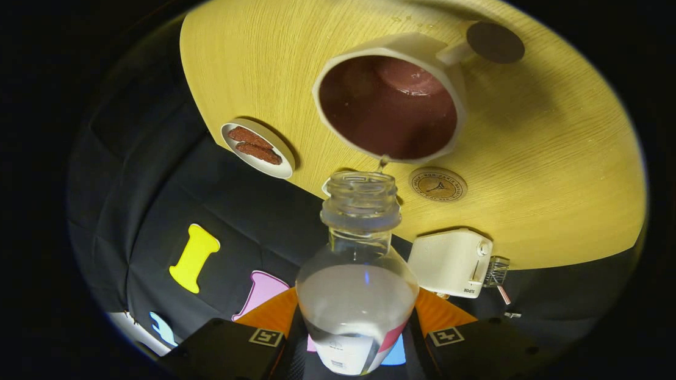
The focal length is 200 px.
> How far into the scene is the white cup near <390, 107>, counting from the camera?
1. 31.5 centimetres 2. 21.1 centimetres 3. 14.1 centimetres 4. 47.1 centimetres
3. 14.1 centimetres
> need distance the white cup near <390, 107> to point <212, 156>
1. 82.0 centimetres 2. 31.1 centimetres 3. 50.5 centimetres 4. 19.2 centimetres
1. 82.0 centimetres
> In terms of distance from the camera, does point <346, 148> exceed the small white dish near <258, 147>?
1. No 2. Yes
1. No
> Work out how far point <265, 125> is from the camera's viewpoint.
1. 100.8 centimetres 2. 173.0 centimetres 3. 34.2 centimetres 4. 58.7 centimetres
3. 34.2 centimetres
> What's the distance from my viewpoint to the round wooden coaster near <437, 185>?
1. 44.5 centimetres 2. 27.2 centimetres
2. 27.2 centimetres
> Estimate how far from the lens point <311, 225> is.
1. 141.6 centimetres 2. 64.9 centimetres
2. 64.9 centimetres
